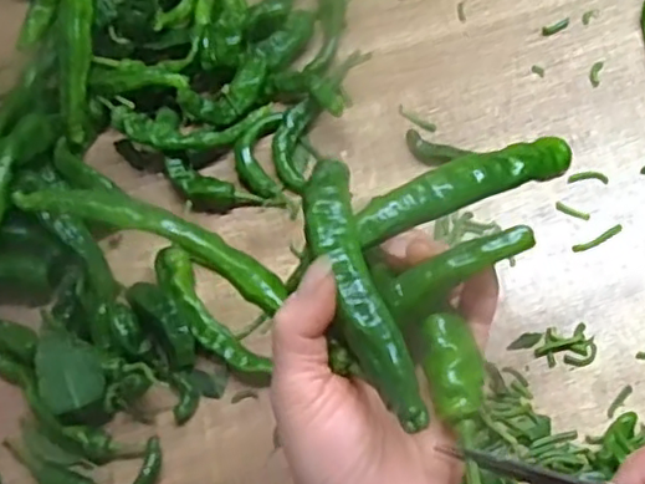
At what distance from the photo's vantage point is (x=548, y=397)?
51.1cm

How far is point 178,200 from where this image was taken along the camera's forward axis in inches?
24.81

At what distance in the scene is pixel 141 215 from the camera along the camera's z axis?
32.3cm

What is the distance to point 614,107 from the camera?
0.575 m

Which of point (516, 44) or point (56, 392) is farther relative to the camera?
point (516, 44)

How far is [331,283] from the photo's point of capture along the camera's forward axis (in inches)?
11.73

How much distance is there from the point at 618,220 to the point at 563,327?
92 millimetres

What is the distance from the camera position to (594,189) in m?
0.553

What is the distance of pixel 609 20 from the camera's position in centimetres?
60.3

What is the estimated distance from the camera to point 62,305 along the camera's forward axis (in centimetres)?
56.4

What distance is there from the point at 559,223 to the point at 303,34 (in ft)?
0.863

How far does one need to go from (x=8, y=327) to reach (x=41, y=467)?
10.5 cm

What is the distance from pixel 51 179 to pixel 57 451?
0.209 m

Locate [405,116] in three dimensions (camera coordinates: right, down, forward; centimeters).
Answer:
(6.9, -10.1, 61.1)

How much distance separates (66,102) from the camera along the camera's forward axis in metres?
0.638

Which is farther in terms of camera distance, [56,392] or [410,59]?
[410,59]

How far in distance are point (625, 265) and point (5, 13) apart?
1.927 ft

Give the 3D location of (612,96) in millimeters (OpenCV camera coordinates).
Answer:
(232, -117, 578)

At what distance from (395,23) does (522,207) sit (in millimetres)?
201

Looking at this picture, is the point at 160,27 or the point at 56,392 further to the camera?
the point at 160,27

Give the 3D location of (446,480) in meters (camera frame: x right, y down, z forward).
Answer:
(0.050, 0.094, 0.297)
